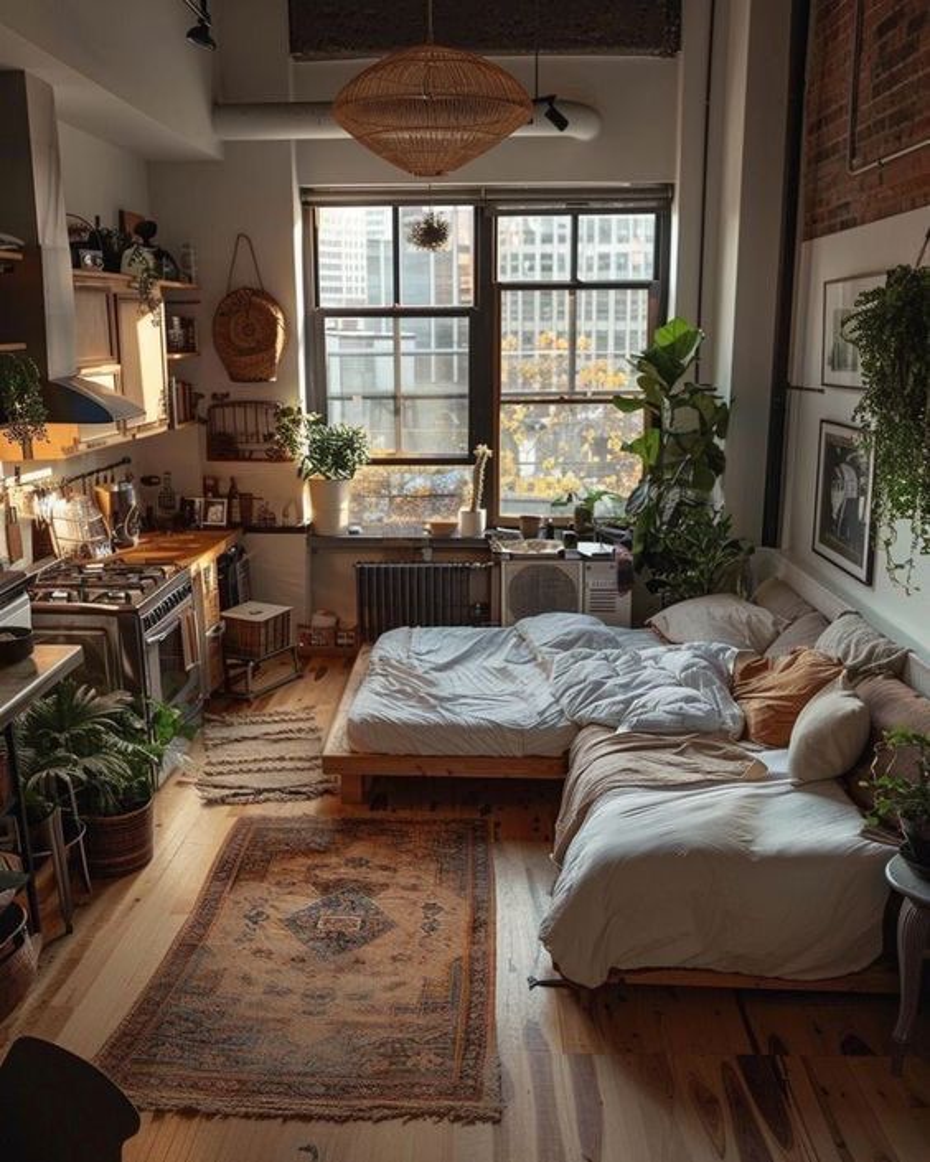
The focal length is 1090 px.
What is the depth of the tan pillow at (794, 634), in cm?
498.8
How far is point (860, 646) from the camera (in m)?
4.348
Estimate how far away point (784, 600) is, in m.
5.500
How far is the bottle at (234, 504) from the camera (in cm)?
684.0
